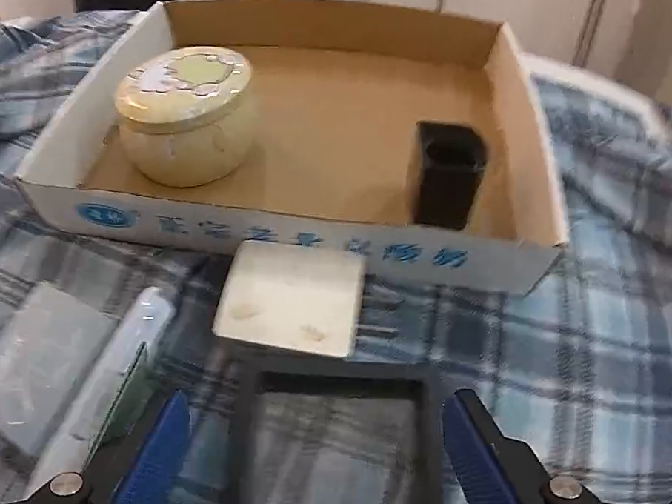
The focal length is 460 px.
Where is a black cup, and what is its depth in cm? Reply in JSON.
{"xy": [447, 175], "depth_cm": 17.8}
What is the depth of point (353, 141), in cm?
23.7
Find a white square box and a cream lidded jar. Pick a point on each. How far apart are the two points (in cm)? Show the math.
White square box: at (292, 297), depth ≈ 16.3 cm
Cream lidded jar: at (188, 115), depth ≈ 18.4 cm
Offset across the image ≈ 9.0 cm
Depth offset = 18.4 - 16.3 = 2.1 cm
Total distance = sqrt(offset across the image^2 + depth offset^2) = sqrt(9.0^2 + 2.1^2) = 9.2 cm
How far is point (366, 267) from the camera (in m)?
0.18
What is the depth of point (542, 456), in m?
0.15
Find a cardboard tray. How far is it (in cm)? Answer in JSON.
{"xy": [284, 234], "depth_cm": 17.3}
